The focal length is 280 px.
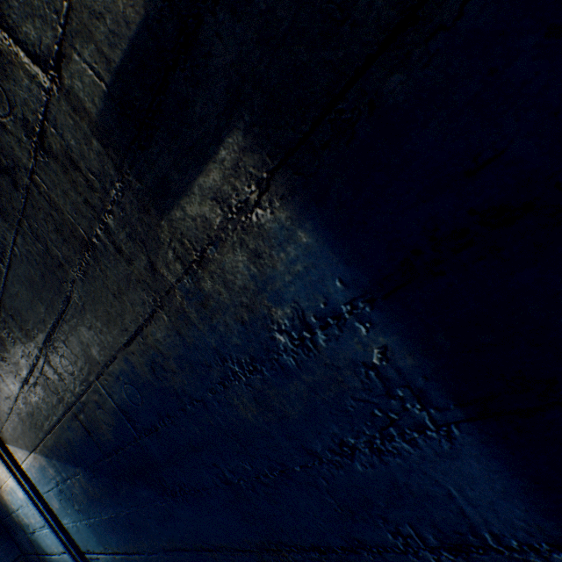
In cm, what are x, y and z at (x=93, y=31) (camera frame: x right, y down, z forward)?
(-46, -62, 69)

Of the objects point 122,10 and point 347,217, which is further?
point 122,10

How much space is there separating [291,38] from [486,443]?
88cm

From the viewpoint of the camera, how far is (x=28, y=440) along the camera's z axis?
85.9 inches

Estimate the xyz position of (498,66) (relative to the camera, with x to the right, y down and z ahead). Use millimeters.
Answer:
(314, -310, 406)

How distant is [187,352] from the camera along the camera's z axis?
940mm

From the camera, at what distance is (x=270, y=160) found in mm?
604

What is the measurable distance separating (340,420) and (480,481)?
0.32 meters

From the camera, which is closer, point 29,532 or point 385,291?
point 385,291

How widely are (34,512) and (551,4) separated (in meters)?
4.82

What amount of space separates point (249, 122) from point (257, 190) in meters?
0.14

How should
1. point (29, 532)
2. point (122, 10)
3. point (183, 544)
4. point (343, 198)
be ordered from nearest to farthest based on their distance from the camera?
point (343, 198) → point (122, 10) → point (183, 544) → point (29, 532)

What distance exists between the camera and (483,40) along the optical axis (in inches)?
15.9

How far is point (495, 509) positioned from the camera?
0.62 metres

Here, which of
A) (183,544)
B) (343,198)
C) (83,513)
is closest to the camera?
(343,198)

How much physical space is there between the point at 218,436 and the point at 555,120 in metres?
1.17

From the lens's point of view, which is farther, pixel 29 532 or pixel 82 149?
pixel 29 532

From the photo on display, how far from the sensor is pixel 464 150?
452 mm

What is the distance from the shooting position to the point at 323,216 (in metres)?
0.59

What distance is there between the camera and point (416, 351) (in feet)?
1.93

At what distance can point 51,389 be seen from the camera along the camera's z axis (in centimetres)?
162

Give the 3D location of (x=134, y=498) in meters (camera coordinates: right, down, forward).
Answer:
(-0.81, 1.21, 1.56)

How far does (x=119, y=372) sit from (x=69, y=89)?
1.02m
